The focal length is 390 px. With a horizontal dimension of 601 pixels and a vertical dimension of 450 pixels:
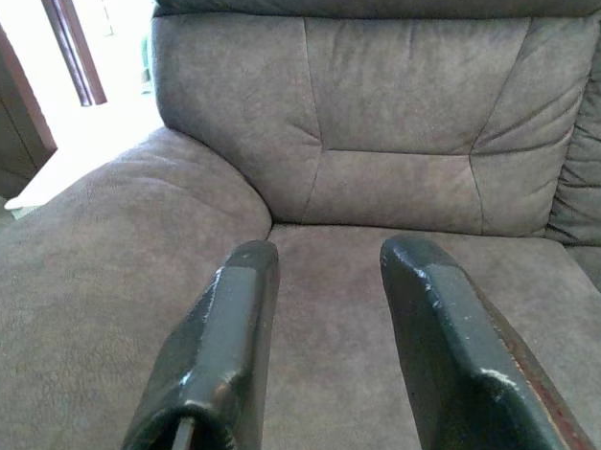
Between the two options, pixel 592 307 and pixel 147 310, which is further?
pixel 592 307

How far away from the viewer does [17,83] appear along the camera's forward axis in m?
1.02

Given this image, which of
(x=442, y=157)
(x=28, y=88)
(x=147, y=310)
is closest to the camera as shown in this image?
(x=147, y=310)

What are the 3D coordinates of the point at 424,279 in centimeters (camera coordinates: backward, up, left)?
(-7.3, -1.0, -2.3)

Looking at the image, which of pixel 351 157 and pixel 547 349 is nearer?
pixel 547 349

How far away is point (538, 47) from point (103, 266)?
0.61m

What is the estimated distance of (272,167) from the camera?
604 mm

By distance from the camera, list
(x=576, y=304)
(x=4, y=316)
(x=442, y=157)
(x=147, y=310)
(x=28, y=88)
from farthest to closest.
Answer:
(x=28, y=88) > (x=442, y=157) > (x=576, y=304) > (x=147, y=310) > (x=4, y=316)

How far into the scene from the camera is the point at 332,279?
0.52 meters

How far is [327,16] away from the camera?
555mm

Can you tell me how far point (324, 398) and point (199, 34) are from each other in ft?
1.75

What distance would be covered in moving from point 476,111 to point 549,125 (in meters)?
0.11

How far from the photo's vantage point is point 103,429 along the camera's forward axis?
0.31m

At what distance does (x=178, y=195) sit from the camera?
0.52m

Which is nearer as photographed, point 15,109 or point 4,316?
point 4,316

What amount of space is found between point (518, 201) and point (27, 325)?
62.6 centimetres

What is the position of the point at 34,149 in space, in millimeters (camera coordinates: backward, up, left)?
(-1152, 225, 792)

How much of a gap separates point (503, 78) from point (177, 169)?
1.578ft

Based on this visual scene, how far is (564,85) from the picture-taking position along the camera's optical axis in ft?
1.75

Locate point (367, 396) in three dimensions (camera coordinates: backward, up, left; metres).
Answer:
(-0.375, -0.165, -0.065)

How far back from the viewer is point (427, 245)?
8.7cm

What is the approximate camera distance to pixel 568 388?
37.9 centimetres

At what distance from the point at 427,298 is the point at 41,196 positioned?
106.4 cm
